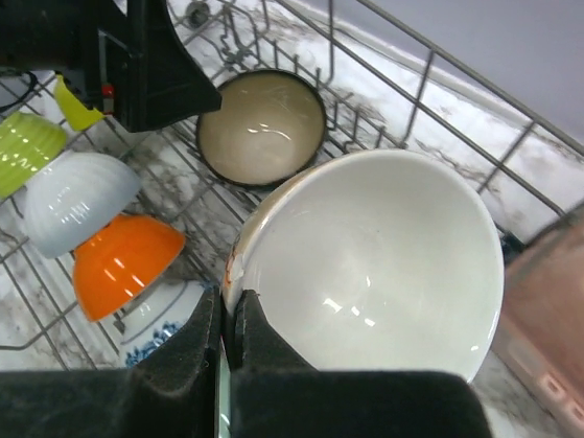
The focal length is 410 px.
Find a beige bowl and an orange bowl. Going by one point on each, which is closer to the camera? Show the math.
Beige bowl: at (264, 136), depth ≈ 40.6 cm
Orange bowl: at (132, 251), depth ≈ 34.9 cm
Depths: 34.9 < 40.6
Closer to the camera: orange bowl
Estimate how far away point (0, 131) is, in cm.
44.2
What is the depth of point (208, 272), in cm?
45.9
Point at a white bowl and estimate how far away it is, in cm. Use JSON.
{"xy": [369, 257], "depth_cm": 18.6}
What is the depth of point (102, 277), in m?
0.342
